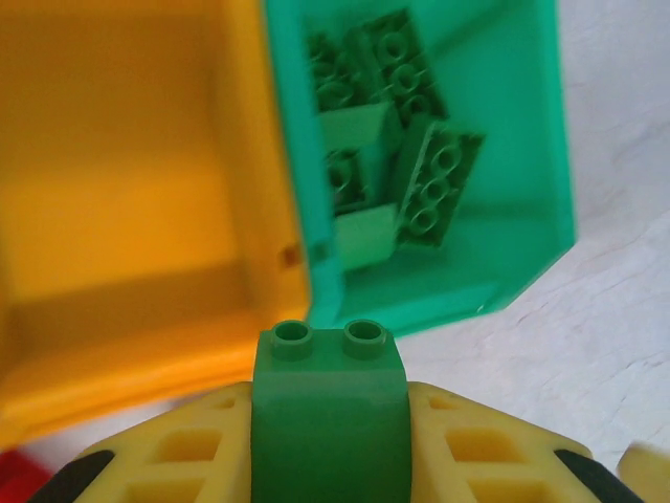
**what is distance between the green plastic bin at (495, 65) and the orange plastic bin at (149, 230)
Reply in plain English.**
The segment joining the green plastic bin at (495, 65) and the orange plastic bin at (149, 230) has a length of 176 mm.

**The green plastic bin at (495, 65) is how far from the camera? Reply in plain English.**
Looking through the camera, the green plastic bin at (495, 65) is about 187 mm away.

